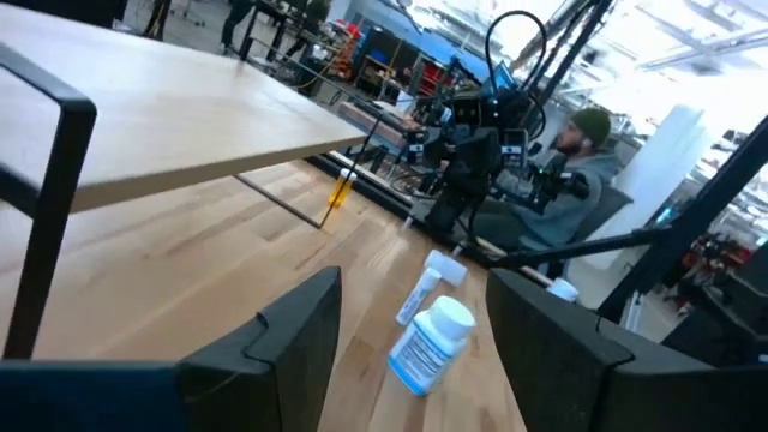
**Question:** The white blue-labelled bottle @ (429, 343): still ahead of the fingertips after they advance 10 cm in the direction they face?
**Answer:** yep

**Question:** I'd like to know the vertical offset, gripper frame, from my fingers' line to the white blue-labelled bottle @ (429, 343). Use centimetres. No need to be exact.
**Answer:** down 16 cm

**Question:** So is the white blue-labelled bottle @ (429, 343) left of the fingers, or right of them?
**Answer:** right

